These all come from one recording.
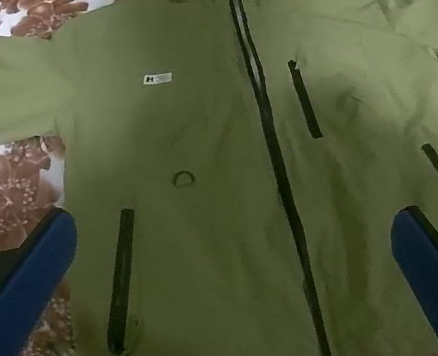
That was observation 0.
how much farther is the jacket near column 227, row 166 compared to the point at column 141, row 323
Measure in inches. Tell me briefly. By about 3.7 inches.
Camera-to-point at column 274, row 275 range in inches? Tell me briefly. About 18.9 inches.
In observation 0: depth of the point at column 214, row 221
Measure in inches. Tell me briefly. It's roughly 20.4 inches from the lens.
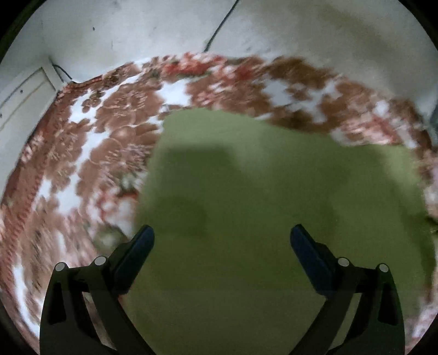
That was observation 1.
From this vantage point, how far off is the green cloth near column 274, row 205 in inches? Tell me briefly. 7.9 inches, roughly.
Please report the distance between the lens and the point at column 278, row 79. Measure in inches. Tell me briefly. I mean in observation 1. The point at column 278, row 79 sits about 16.1 inches away.
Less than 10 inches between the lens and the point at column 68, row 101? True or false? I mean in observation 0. False
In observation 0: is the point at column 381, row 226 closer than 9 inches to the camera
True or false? False
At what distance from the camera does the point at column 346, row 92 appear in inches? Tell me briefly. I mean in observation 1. Somewhere near 15.3 inches.
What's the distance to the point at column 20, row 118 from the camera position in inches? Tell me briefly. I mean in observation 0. 23.8 inches.
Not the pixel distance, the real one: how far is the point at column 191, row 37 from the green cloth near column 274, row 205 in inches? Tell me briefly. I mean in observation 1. Approximately 22.1 inches.
